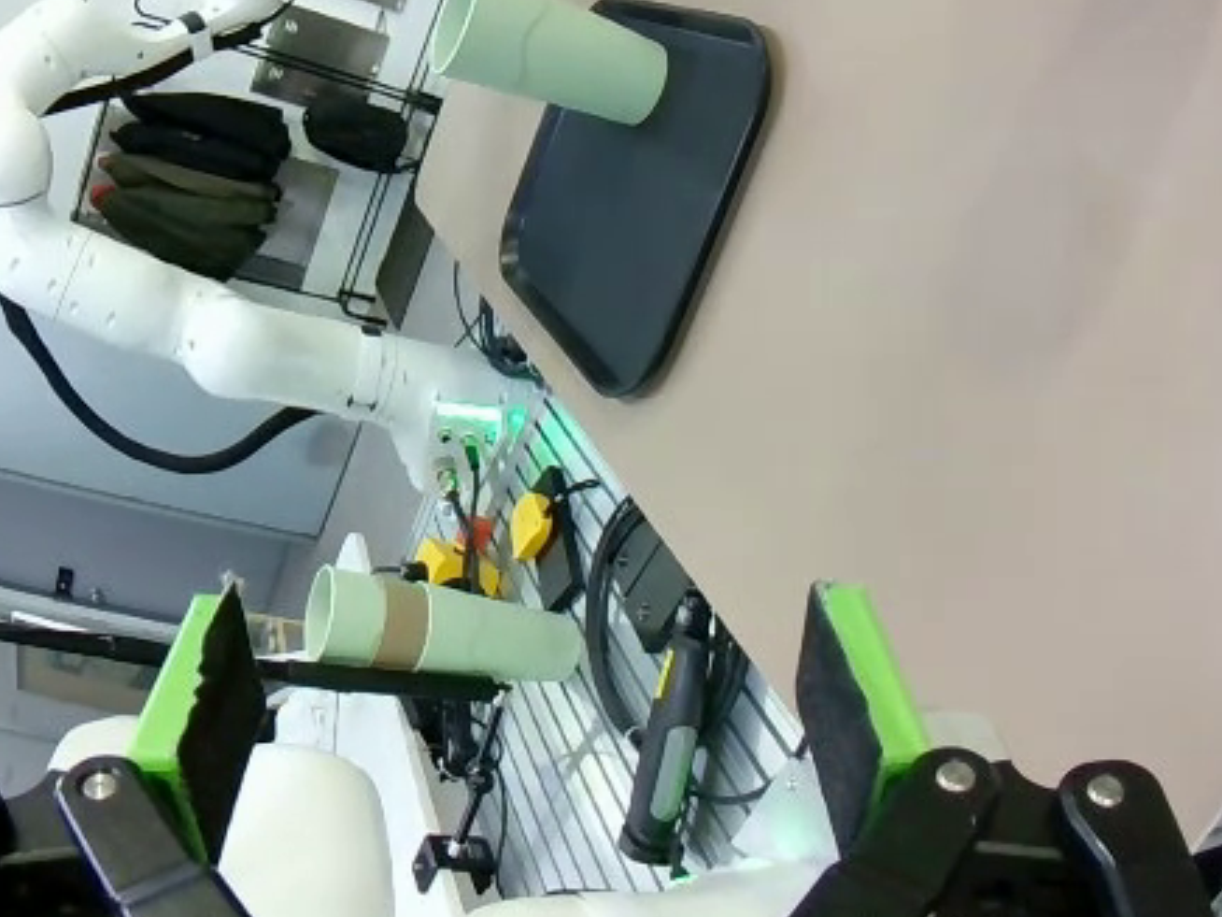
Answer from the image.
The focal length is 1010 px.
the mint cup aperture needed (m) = 0.070
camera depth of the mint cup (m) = 0.666
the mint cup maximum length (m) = 0.175
